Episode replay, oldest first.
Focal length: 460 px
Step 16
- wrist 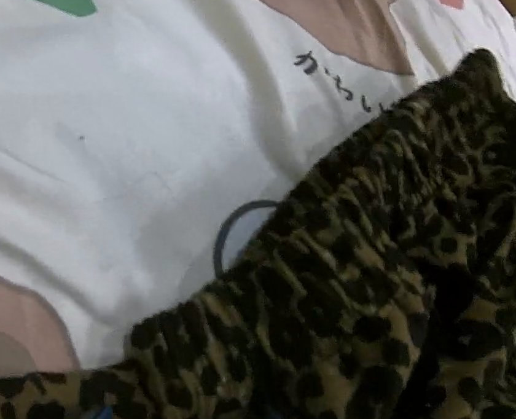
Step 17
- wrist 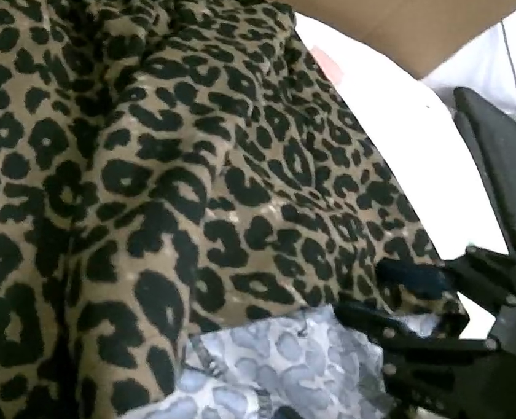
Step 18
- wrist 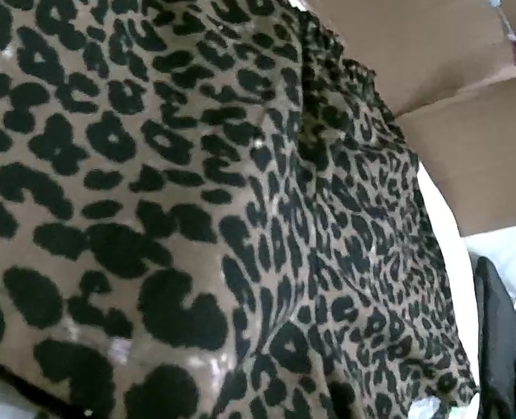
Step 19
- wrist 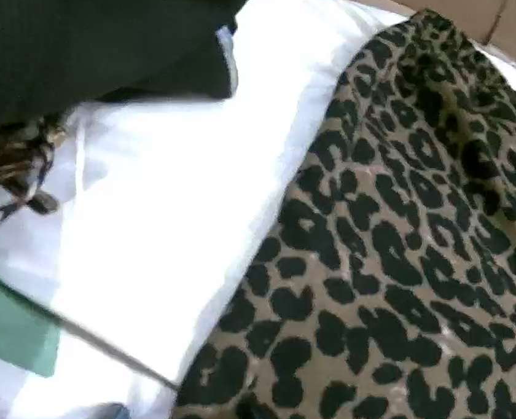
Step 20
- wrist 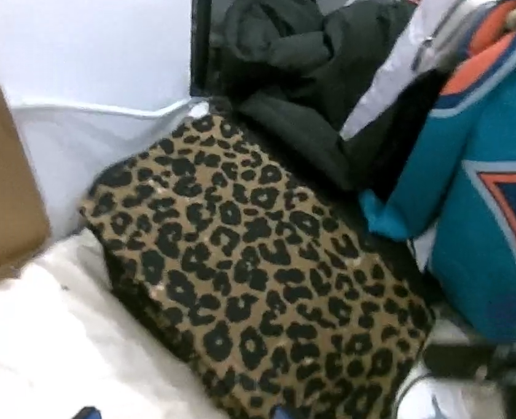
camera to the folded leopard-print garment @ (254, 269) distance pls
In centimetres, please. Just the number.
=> 35.5
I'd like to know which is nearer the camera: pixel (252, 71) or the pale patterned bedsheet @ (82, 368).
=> pale patterned bedsheet @ (82, 368)
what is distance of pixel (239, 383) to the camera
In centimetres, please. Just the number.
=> 31.3
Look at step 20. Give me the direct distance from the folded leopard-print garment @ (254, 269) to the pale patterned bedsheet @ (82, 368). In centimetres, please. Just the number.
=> 17.1
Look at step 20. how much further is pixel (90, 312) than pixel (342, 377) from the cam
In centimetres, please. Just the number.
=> 5.1
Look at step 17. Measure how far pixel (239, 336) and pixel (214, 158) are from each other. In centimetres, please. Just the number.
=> 9.4
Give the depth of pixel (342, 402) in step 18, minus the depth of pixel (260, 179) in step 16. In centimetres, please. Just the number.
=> 3.9
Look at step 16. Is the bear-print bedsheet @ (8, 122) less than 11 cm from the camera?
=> No.
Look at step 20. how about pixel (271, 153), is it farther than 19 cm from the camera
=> Yes.
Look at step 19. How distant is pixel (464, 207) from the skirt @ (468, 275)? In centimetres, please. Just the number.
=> 5.3
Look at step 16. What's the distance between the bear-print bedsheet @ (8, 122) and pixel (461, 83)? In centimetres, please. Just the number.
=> 27.5
